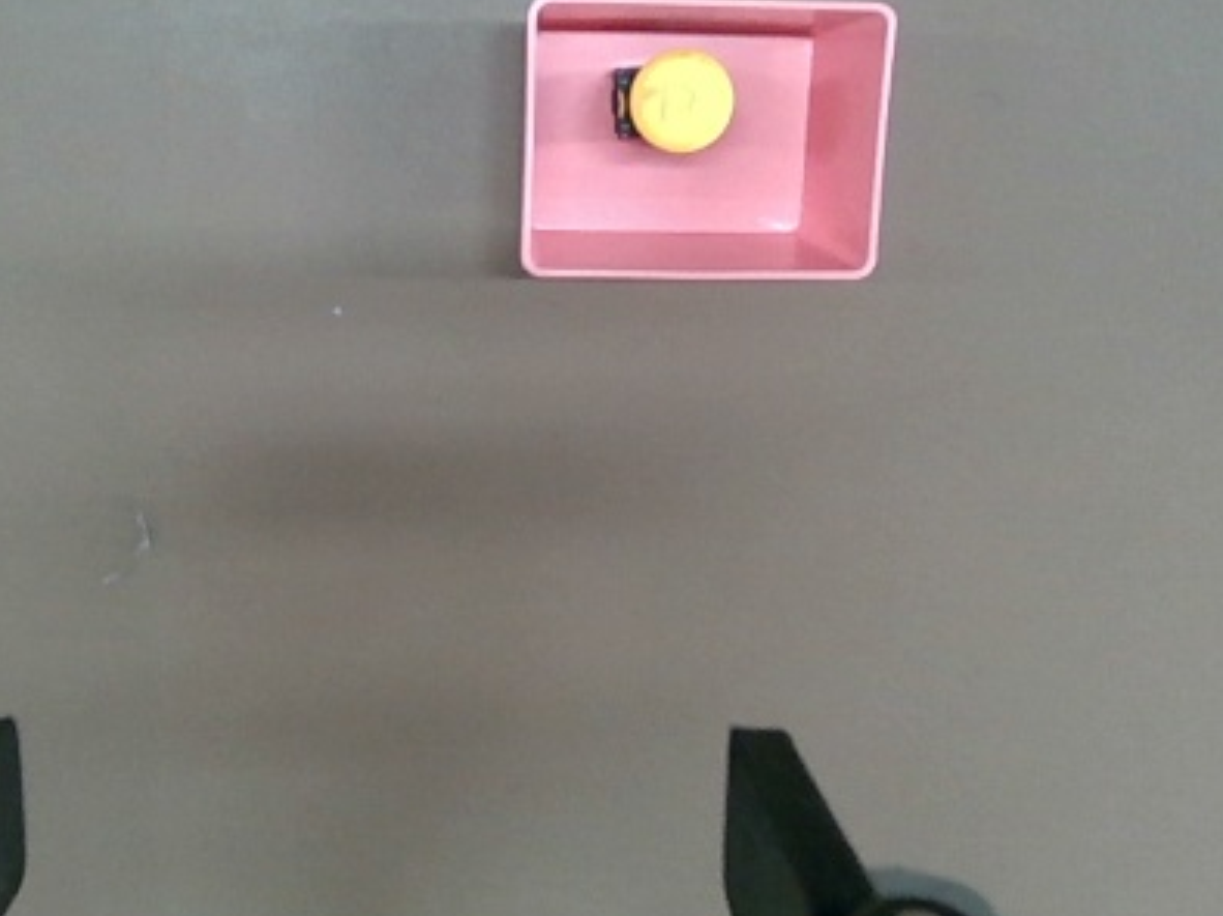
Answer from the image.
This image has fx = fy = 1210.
A gripper closing on the button at pixel (681, 104) needs an opening of about 41 mm.
The Euclidean distance from the button at pixel (681, 104) to the box at pixel (858, 175) measures 93 mm.
